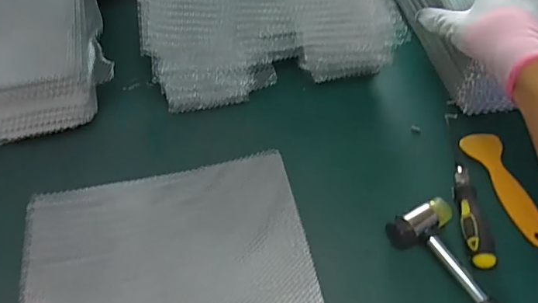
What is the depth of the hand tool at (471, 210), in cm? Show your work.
Edges: (456, 163), (492, 268)
True size parallel to the image plane ≈ 10.3 cm
Apparent size = √((492 − 456)² + (268 − 163)²) = 111 px
Focal length ≈ 440 px
Distance = focal length × true size / apparent size = 440 × 10.3 / 111 = 40.8 cm
